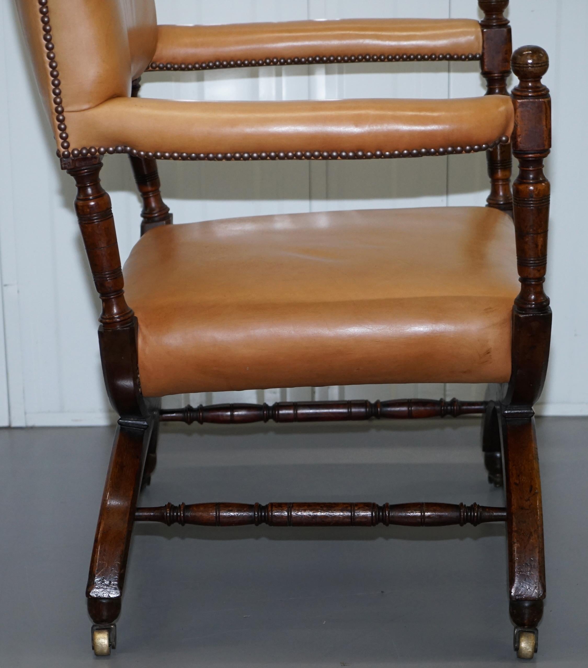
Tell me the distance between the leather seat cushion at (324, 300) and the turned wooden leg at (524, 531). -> approx 0.39 m
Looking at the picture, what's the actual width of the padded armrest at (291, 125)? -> I'd put it at 0.06 m.
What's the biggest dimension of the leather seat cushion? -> I'd say 0.47 m.
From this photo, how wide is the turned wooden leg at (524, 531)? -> About 0.05 m.
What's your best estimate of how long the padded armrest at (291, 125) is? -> I'd say 0.50 m.
